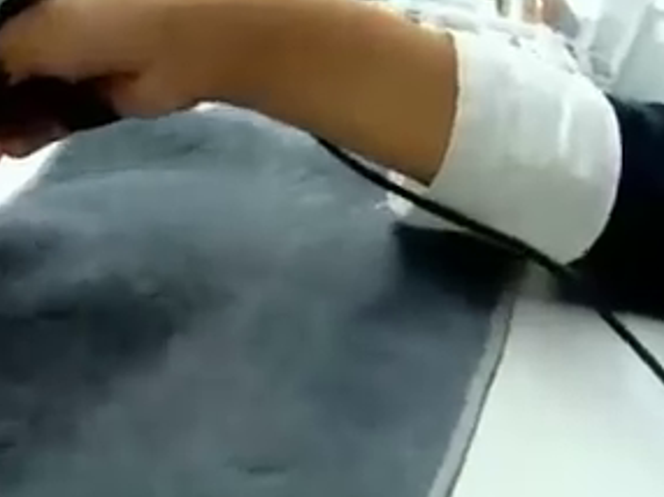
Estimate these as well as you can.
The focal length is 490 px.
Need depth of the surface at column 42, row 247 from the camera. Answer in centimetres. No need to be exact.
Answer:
~19 centimetres
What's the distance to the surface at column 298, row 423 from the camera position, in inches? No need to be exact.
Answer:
~6 inches
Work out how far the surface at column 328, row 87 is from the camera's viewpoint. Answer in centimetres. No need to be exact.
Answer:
~18 centimetres
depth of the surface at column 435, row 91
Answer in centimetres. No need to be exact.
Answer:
~19 centimetres
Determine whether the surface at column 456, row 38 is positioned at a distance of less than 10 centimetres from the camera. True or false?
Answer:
false
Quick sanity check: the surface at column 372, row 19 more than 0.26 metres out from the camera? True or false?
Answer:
false
